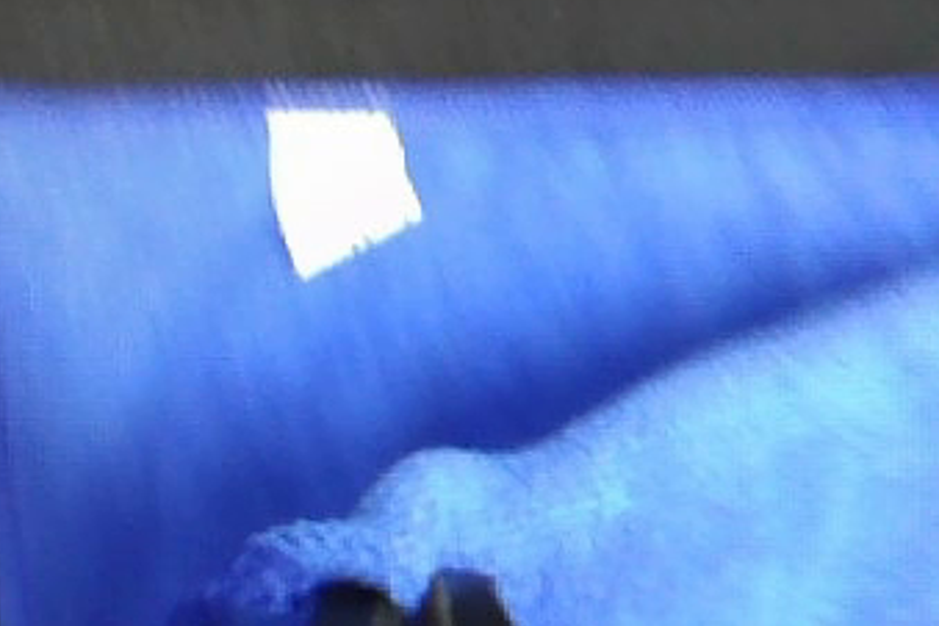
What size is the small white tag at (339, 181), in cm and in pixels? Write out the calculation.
Actual span ~ 2.7 cm
Endpoints: (317, 108), (360, 251)
Span in pixels = sqrt((360 - 317)**2 + (251 - 108)**2) = 149 px
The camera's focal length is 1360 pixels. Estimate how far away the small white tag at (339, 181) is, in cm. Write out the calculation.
Distance from the camera = focal length * actual span / span in pixels = 1360 * 2.7 / 149 = 24.6 cm
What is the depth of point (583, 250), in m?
0.26
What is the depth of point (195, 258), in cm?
22.5
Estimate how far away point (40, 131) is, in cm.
22.1
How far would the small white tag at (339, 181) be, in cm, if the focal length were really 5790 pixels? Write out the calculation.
Distance from the camera = focal length * actual span / span in pixels = 5790 * 2.7 / 149 = 104.9 cm
